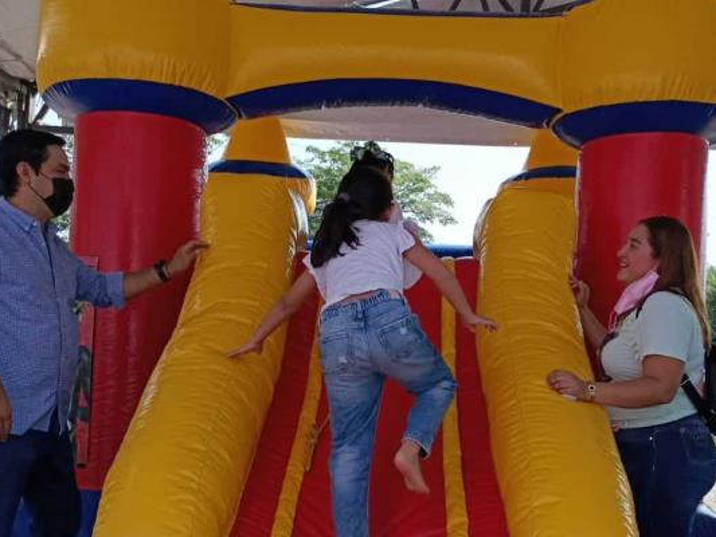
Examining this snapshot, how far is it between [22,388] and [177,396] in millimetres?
526

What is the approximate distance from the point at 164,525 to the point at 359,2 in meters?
5.20

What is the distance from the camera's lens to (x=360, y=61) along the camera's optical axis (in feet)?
12.5

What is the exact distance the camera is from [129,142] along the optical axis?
3.58m

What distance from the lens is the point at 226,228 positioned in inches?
130

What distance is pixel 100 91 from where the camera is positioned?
3.54m

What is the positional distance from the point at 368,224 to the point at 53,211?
79 centimetres

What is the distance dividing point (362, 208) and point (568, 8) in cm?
176

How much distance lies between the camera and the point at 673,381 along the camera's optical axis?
2.17m

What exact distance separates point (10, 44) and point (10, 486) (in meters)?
4.94

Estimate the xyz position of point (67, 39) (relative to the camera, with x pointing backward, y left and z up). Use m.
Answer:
(-3.55, 1.03, 0.82)

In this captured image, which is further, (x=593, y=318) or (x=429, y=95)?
(x=429, y=95)

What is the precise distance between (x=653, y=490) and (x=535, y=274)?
0.99 metres

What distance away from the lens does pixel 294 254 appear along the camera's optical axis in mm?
3566

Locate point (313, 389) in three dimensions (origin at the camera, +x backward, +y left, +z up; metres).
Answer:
(-3.27, 0.15, -0.40)

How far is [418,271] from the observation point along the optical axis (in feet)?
8.61

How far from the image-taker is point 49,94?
3654 millimetres

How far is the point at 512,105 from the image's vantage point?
3.85m

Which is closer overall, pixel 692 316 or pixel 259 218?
pixel 692 316

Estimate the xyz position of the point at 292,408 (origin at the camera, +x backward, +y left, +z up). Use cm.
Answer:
(-319, 21, -46)

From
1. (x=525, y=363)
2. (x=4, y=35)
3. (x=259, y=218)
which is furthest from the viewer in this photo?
(x=4, y=35)

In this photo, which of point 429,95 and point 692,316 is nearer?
point 692,316

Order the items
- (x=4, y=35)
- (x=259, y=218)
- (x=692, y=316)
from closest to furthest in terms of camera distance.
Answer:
1. (x=692, y=316)
2. (x=259, y=218)
3. (x=4, y=35)
